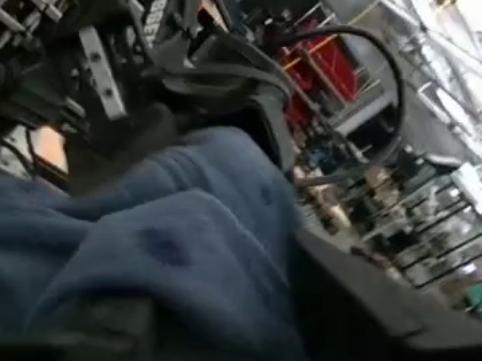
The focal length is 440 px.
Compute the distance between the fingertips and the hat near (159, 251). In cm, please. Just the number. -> 2.6
